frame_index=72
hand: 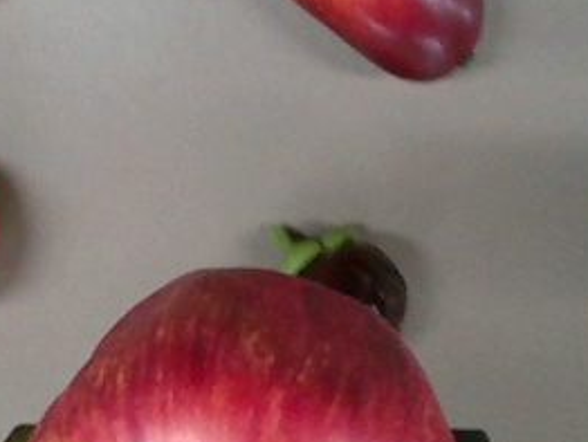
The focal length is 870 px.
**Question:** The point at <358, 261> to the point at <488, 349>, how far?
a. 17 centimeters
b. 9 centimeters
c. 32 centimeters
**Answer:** b

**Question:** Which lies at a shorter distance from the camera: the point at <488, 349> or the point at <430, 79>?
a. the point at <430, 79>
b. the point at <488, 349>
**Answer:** a

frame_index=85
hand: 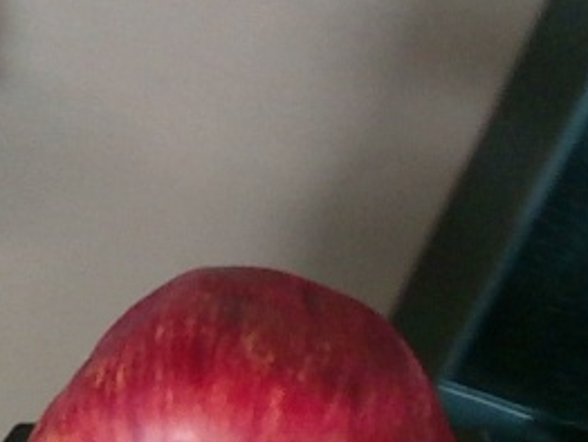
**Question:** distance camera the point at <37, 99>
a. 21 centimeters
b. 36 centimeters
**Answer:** b

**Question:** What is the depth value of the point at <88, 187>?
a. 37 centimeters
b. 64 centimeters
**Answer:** a

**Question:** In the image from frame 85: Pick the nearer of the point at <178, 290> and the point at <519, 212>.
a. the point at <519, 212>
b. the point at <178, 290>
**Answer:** b

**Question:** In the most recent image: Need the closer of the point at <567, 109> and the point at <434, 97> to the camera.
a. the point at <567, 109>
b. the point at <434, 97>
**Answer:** a

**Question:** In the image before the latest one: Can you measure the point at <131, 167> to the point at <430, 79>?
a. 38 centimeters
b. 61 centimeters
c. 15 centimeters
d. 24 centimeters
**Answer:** c

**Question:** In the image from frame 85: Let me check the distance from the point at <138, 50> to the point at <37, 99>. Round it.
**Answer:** 5 centimeters

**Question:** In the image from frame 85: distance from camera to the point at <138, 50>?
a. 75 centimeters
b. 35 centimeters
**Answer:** b

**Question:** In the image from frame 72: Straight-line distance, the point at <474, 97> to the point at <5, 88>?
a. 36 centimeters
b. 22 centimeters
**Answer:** b

